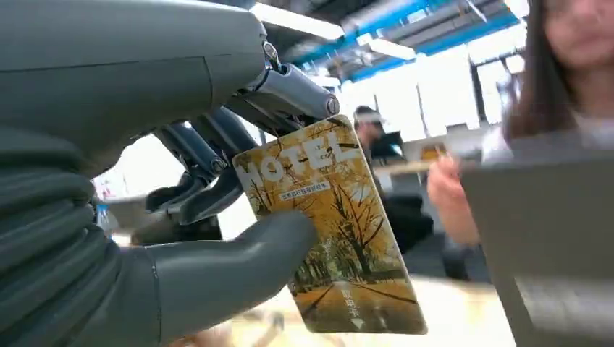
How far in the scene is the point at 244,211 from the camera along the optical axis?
607mm
